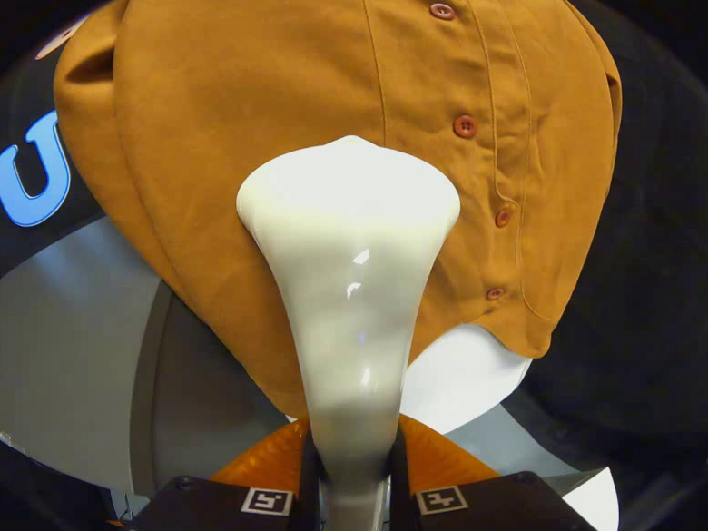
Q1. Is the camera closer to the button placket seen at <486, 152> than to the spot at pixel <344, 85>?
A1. No

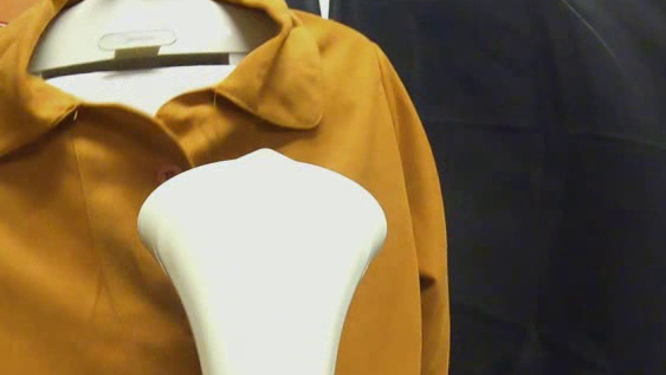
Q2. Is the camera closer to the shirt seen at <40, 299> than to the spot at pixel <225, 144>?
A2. Yes

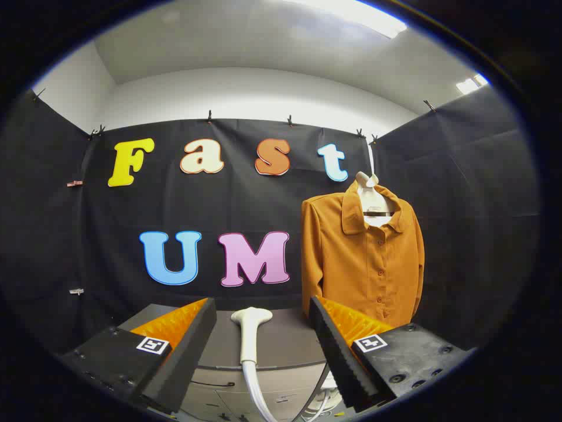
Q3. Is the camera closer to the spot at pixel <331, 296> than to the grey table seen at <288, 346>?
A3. No

